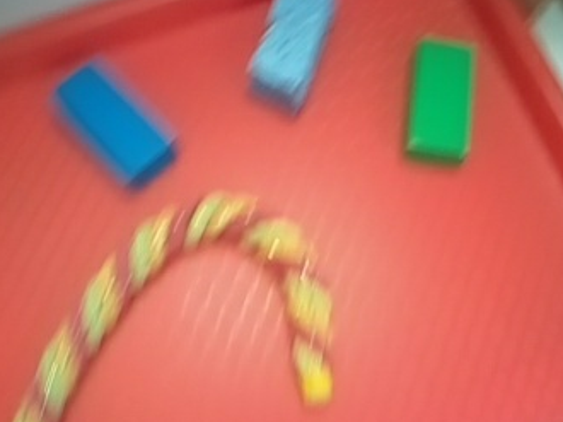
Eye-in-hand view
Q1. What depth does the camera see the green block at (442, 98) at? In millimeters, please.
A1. 270 millimeters

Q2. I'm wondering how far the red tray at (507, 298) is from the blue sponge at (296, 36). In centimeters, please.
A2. 16.0 centimeters

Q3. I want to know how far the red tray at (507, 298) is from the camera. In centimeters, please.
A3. 26.7 centimeters

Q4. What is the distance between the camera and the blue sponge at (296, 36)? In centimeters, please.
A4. 26.5 centimeters

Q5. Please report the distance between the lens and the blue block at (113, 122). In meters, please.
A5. 0.258 meters

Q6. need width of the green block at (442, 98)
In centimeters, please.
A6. 3.1 centimeters

